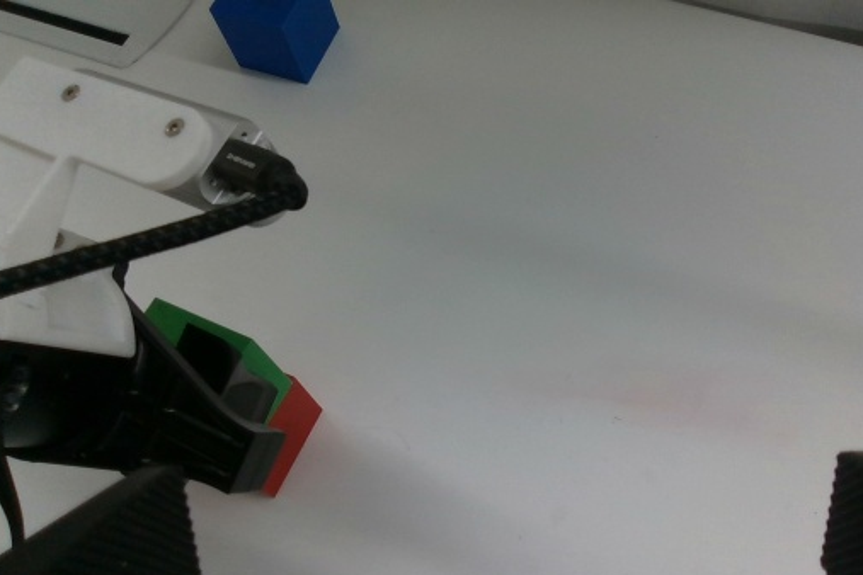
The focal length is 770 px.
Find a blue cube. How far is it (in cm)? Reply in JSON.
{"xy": [278, 31], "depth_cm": 46.0}
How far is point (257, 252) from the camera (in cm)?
45.3
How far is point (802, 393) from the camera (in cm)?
38.9
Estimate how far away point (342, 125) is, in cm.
48.7
